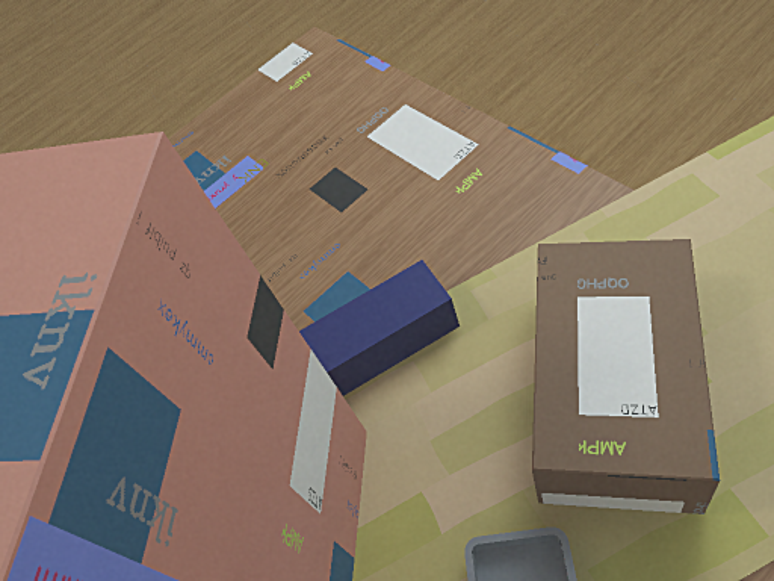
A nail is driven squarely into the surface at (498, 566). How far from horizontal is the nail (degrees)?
90
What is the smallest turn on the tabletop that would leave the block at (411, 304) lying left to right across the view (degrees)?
28
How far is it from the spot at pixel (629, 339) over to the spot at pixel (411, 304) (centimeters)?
13
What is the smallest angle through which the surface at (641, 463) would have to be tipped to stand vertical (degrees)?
90
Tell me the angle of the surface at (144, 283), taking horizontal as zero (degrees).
90
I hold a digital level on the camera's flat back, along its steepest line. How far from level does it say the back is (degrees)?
37
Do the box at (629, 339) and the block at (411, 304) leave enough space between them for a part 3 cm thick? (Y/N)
Y
